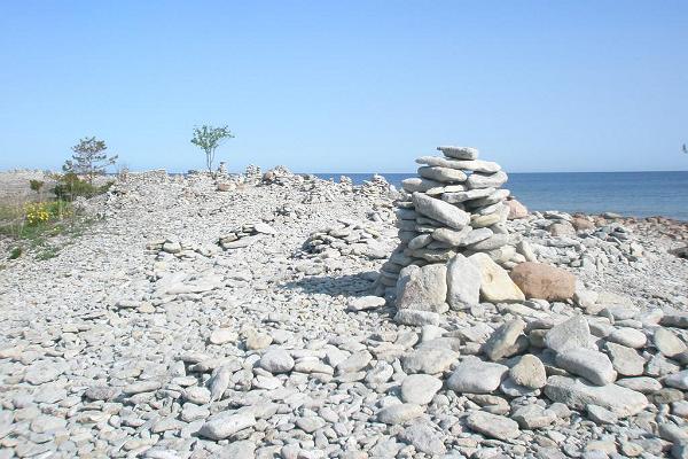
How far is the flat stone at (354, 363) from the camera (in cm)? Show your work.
Endpoints: (336, 372), (371, 355)
True size: about 41.9 cm
Size in pixels = sqrt((371 - 336)^2 + (372 - 355)^2) = 39 px
Focal length: about 580 px
Depth = focal length * true size / size in pixels = 580 * 41.9 / 39 = 623.1 cm
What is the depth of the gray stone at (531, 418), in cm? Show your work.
Endpoints: (513, 419), (555, 413)
True size: about 35.6 cm
Size in pixels = sqrt((555 - 513)^2 + (419 - 413)^2) = 42 px
Depth = focal length * true size / size in pixels = 580 * 35.6 / 42 = 491.6 cm
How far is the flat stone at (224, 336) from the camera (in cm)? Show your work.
Endpoints: (207, 339), (238, 333)
True size: about 39.8 cm
Size in pixels = sqrt((238 - 207)^2 + (339 - 333)^2) = 32 px
Depth = focal length * true size / size in pixels = 580 * 39.8 / 32 = 721.4 cm
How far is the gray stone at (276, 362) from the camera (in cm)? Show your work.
Endpoints: (258, 361), (294, 361)
True size: about 38.8 cm
Size in pixels = 294 - 258 = 36 px
Depth = focal length * true size / size in pixels = 580 * 38.8 / 36 = 625.1 cm
